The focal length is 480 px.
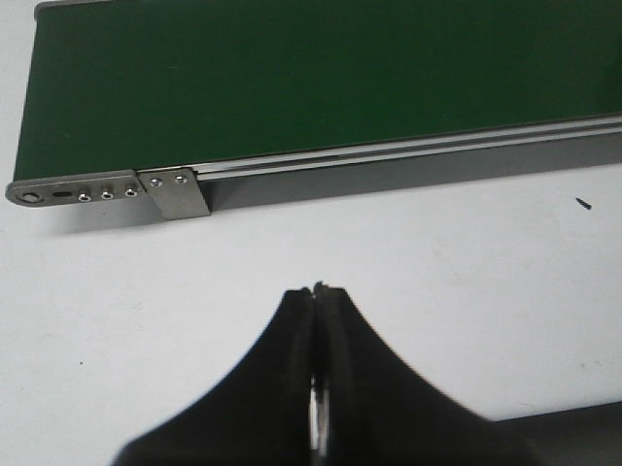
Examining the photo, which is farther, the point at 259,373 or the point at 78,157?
the point at 78,157

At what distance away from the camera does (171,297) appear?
34.2 centimetres

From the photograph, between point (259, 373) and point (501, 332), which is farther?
point (501, 332)

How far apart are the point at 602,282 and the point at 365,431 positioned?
35.9 cm

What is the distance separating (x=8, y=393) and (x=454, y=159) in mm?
362

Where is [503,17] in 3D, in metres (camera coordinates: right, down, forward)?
(0.145, -0.148, 0.365)

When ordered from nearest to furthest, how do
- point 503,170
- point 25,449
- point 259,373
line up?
point 259,373, point 25,449, point 503,170

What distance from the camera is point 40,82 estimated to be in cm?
33.6

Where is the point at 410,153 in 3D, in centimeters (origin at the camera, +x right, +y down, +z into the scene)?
(6.8, -4.1, 33.0)

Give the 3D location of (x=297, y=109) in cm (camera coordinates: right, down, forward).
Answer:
(-0.9, -7.2, 32.8)

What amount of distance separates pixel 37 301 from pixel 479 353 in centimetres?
30.9

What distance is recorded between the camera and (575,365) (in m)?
0.326

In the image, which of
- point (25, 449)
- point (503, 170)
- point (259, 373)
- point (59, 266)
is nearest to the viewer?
point (259, 373)

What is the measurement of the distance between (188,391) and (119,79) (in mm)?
219

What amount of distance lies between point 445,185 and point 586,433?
7.53 inches

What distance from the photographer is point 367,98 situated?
332mm

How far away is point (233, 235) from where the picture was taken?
0.363 m

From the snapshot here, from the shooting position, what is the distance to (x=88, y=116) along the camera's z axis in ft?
1.060

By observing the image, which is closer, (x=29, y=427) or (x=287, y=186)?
(x=29, y=427)

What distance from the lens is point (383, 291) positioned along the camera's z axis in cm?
34.6

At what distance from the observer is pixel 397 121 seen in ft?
1.061

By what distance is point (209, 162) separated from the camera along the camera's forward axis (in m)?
0.308

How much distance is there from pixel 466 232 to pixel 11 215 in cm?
34.7
